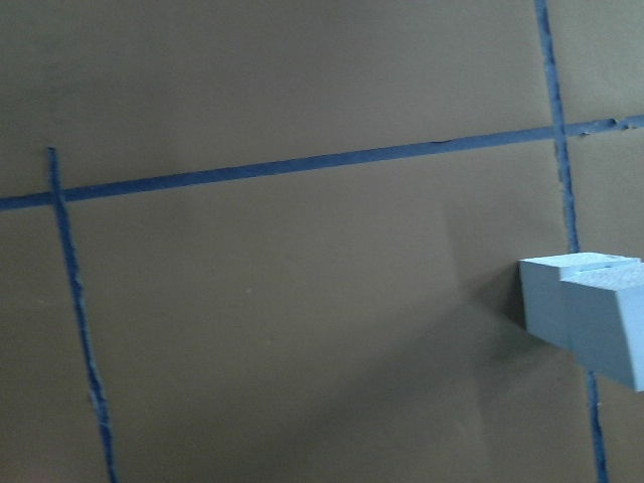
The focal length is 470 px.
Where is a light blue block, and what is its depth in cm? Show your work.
Location: (605, 299)
Endpoints: (603, 269), (603, 373)
Size in the image = 373 - 269 = 104 px
Real size: about 7.7 cm
Distance from the camera = focal length * real size / size in the image = 470 * 7.7 / 104 = 34.8 cm
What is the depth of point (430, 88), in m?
0.41
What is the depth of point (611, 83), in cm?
41.4
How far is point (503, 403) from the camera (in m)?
0.42
